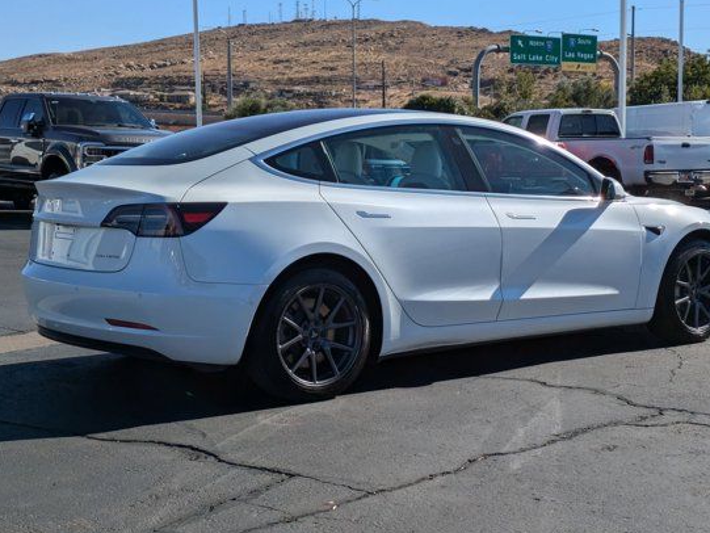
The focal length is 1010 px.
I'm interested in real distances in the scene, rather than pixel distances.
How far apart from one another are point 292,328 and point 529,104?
165ft

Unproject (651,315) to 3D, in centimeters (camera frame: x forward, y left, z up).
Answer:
(694, -205, -34)

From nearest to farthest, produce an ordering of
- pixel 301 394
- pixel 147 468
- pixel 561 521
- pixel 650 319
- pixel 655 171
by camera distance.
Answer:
pixel 561 521, pixel 147 468, pixel 301 394, pixel 650 319, pixel 655 171

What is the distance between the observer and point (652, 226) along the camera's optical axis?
684cm

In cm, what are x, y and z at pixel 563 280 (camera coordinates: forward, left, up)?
(648, -135, -9)

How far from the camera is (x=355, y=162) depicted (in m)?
6.06

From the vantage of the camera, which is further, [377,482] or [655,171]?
[655,171]

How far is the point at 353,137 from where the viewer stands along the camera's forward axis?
609cm

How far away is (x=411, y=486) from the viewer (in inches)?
174

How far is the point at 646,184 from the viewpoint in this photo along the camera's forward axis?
2127 centimetres

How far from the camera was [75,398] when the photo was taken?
594cm

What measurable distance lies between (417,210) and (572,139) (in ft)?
56.7

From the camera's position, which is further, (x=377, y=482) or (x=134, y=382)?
(x=134, y=382)

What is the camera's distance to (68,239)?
5.75 meters

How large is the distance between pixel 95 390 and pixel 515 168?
3.00 meters

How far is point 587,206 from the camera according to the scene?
6.66 meters

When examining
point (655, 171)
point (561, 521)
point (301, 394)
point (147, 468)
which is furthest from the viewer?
point (655, 171)

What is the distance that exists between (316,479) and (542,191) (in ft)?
9.59

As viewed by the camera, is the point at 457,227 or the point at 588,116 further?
the point at 588,116

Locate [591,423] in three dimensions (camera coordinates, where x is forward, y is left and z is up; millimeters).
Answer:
(5284, -1243, -825)

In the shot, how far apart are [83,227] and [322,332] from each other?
1454 mm

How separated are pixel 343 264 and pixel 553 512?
6.97 feet

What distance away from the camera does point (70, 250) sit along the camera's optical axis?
5.73 meters
